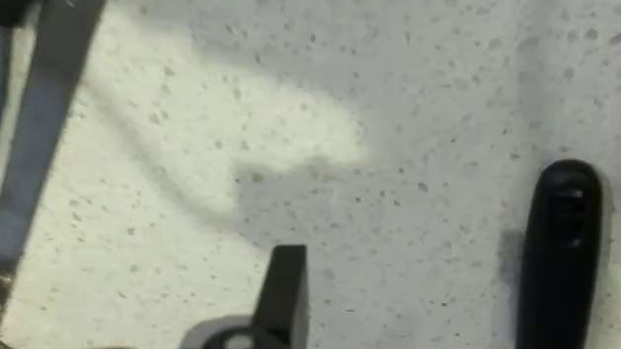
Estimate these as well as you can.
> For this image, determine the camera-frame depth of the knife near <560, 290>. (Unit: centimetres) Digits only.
25.9
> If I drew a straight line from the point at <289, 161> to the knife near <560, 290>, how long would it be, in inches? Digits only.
4.4
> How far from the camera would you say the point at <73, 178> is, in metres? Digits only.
0.304
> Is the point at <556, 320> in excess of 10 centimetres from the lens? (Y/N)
Y
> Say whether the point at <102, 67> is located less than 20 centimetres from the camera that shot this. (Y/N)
N
